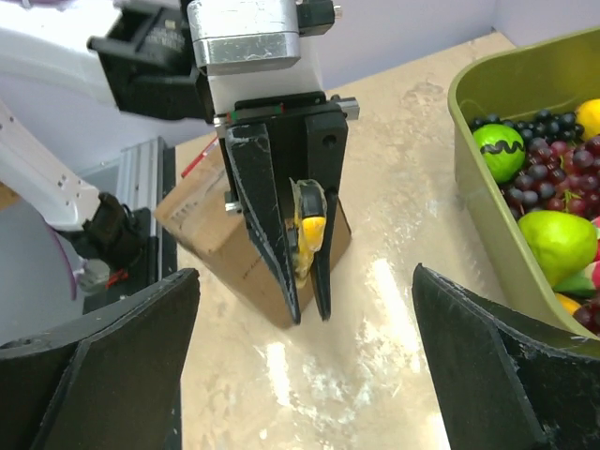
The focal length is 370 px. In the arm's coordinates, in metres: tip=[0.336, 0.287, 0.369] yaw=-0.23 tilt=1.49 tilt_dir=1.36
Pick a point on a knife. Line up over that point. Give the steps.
Knife: at (310, 232)
Going straight down, the gripper lands at: (376, 412)
Gap right in the picture: about 0.005 m, ignoring height (the point only appears left of the landing spot because of the viewpoint)
Gap up in the picture: about 0.014 m
Picture right, in the arm's axes = (cos(yaw), sin(yaw)) = (cos(-0.23), sin(-0.23)) = (0.974, -0.228)
Picture up, in the arm's axes = (-sin(yaw), cos(yaw)) = (0.228, 0.974)
Move = gap right * picture right + gap up * picture up = 0.005 * (0.974, -0.228) + 0.014 * (0.228, 0.974) = (0.008, 0.012) m
New position = tip + move = (0.336, 0.287) + (0.008, 0.012) = (0.344, 0.299) m
Distance to move = sqrt(0.008^2 + 0.012^2) = 0.014 m
Lined up before moving (within 0.02 m)? 0.014 < 0.02, so yes
